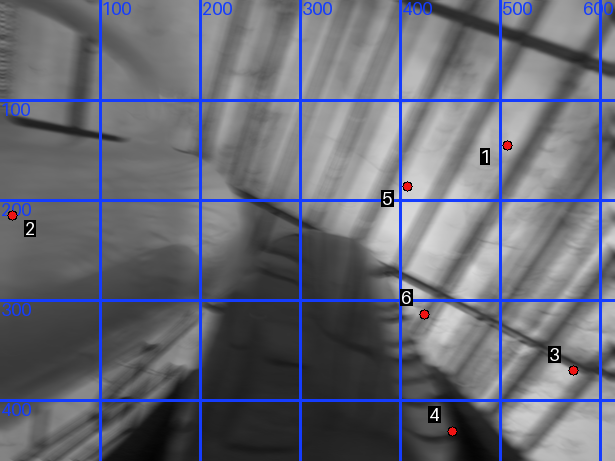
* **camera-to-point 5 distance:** 14 cm
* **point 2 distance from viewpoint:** 6 cm
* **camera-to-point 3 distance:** 14 cm
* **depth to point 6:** 16 cm
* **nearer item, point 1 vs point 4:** Point 4
